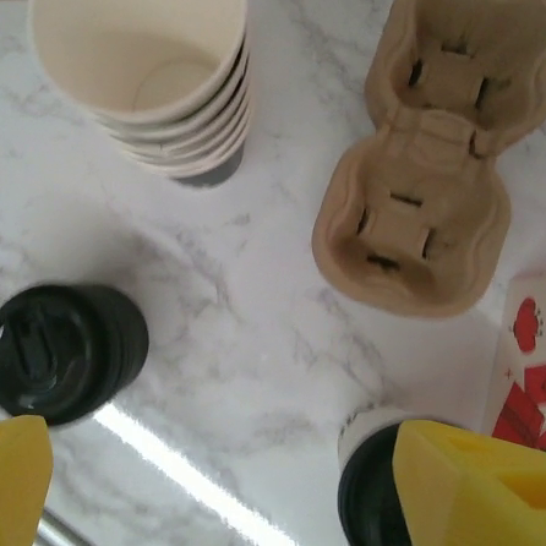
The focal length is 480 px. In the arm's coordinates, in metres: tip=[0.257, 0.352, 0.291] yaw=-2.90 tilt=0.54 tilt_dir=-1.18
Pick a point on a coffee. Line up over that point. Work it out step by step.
Coffee: at (367, 486)
Going straight down, the gripper lands at: (257, 342)
Gap right in the picture ≈ 0.058 m
Gap up in the picture ≈ -0.063 m
Picture right, in the arm's axes = (cos(yaw), sin(yaw)) = (cos(-2.90), sin(-2.90)) = (-0.971, -0.239)
Picture up, in the arm's axes = (-sin(yaw), cos(yaw)) = (0.239, -0.971)
Move = gap right × picture right + gap up × picture up = 0.058 × (-0.971, -0.239) + (-0.063) × (0.239, -0.971) = (-0.071, 0.047) m
Goal = tip + move = (0.257, 0.352) + (-0.071, 0.047) = (0.186, 0.399) m
Distance to move = √((-0.071)² + 0.047²) = 0.085 m
Lined up to begin with (within 0.02 m)? 0.085 ≥ 0.02, so no
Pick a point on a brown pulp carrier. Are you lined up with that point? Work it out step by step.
Brown pulp carrier: at (441, 142)
Going straight down, the gripper lands at: (257, 342)
Gap right in the picture ≈ 0.113 m
Gap up in the picture ≈ 0.125 m
Picture right, in the arm's axes = (cos(yaw), sin(yaw)) = (cos(-2.90), sin(-2.90)) = (-0.971, -0.239)
Picture up, in the arm's axes = (-sin(yaw), cos(yaw)) = (0.239, -0.971)
Move = gap right × picture right + gap up × picture up = 0.113 × (-0.971, -0.239) + 0.125 × (0.239, -0.971) = (-0.080, -0.148) m
Goal = tip + move = (0.257, 0.352) + (-0.080, -0.148) = (0.177, 0.204) m
Distance to move = √((-0.080)² + (-0.148)²) = 0.168 m
Lined up (within 0.02 m)? 0.168 ≥ 0.02, so no
